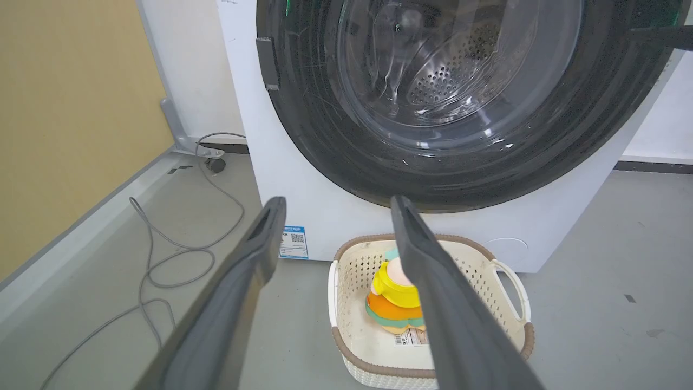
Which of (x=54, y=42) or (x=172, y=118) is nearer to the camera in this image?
(x=54, y=42)

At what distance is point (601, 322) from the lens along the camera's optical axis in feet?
1.741

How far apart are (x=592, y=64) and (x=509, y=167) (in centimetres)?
16.3

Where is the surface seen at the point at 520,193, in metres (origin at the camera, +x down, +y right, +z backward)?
(0.005, 0.283, -0.421)

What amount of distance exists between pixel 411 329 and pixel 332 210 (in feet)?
0.933

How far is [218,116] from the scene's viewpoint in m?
1.024

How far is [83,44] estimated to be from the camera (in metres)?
0.659

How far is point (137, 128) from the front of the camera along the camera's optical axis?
851mm

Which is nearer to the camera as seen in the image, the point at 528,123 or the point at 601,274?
the point at 528,123

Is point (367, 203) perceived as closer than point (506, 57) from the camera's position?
No

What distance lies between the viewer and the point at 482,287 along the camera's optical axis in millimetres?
493

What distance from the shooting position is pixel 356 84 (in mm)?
406

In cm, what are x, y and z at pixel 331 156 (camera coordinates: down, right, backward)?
(-5.2, -1.9, -41.9)

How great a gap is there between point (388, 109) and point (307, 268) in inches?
16.83

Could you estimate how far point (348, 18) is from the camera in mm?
346

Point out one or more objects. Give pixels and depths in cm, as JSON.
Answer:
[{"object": "door", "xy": [460, 109], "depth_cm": 42.4}, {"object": "machine", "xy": [325, 216], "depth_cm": 54.3}]

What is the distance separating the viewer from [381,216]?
20.76 inches

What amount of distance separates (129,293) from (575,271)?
1.078m
